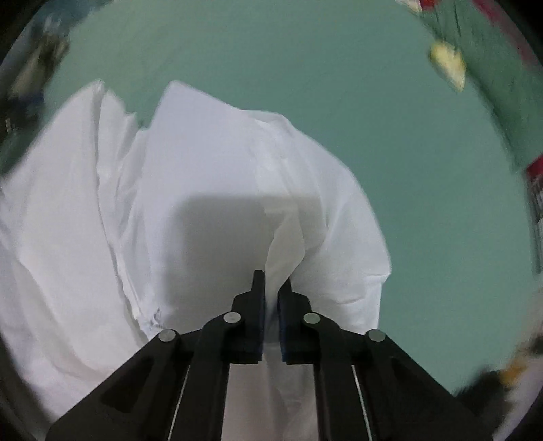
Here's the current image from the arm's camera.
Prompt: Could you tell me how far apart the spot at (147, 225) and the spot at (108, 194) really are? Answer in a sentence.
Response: Taking depth into account, the spot at (147, 225) and the spot at (108, 194) are 5.5 centimetres apart.

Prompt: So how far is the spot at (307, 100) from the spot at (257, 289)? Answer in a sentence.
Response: The spot at (307, 100) and the spot at (257, 289) sit about 17.0 centimetres from each other.

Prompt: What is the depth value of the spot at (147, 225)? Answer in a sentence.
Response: The range from the camera to the spot at (147, 225) is 14.5 centimetres.

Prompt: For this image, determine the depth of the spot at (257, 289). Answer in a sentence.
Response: The estimated depth of the spot at (257, 289) from the camera is 10.0 centimetres.

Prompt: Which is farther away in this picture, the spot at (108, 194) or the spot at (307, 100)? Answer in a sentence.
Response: Of the two, the spot at (108, 194) and the spot at (307, 100), the farther is the spot at (307, 100).

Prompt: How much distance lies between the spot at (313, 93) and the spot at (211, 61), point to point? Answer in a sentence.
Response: The spot at (211, 61) lies at a distance from the spot at (313, 93) of about 11.9 centimetres.

